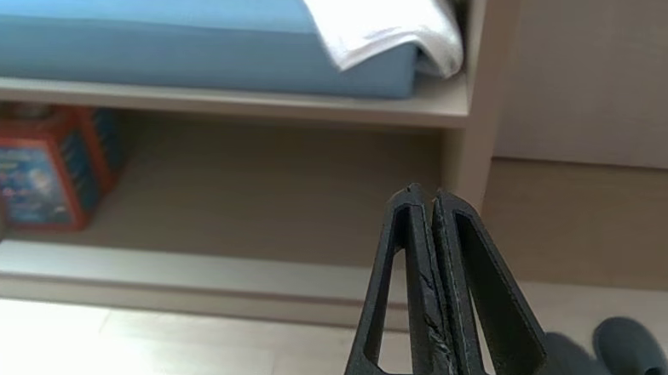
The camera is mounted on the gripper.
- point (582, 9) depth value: 103.8 centimeters
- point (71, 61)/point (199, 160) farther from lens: Point (199, 160)
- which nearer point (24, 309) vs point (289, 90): Point (289, 90)
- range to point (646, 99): 112.6 centimeters
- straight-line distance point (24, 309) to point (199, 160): 41.2 centimeters
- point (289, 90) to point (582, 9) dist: 67.5 centimeters
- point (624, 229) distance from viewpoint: 106.7 centimeters
